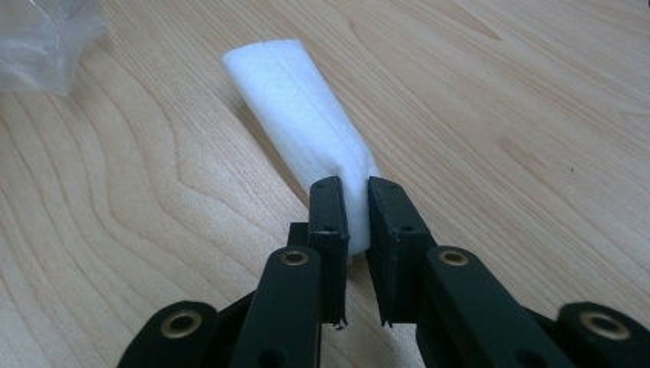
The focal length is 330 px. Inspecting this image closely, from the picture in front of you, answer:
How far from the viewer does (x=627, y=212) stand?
0.123m

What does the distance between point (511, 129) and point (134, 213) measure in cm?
14.9

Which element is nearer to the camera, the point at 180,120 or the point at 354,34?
the point at 180,120

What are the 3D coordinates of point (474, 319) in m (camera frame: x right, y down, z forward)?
(0.024, 0.021, 0.052)

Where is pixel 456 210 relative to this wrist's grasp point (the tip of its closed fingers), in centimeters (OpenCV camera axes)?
(3.9, 0.3, 0.8)

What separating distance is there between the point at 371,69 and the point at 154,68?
96mm

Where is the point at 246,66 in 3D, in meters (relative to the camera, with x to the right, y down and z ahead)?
(-0.025, -0.037, 0.105)

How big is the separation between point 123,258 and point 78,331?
23mm

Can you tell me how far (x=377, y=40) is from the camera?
159 millimetres

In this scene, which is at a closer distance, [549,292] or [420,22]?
[549,292]

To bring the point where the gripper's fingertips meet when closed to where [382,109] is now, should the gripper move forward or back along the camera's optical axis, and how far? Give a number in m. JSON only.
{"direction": "forward", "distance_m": 0.028}

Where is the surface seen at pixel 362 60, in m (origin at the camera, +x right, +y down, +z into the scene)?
(0.017, -0.056, 0.152)

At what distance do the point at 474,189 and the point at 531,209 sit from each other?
2.1cm

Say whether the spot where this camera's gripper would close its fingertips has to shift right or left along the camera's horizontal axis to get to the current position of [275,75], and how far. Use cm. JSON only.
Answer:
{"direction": "left", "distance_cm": 2.4}

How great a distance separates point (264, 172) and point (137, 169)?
0.047 meters

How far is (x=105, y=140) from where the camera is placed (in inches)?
5.01

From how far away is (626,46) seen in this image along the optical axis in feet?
0.542

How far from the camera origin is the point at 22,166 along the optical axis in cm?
12.0

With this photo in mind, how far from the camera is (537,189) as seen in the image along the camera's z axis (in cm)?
12.6

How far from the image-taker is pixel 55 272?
0.105 meters

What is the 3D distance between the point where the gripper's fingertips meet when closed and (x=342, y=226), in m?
0.038

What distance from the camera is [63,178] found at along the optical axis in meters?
0.119

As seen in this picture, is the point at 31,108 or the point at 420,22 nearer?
the point at 31,108

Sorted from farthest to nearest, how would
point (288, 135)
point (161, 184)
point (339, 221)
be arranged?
point (161, 184), point (288, 135), point (339, 221)

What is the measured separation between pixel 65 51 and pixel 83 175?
4.7 cm

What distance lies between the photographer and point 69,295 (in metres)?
0.102

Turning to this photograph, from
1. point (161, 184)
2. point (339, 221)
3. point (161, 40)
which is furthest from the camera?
point (161, 40)
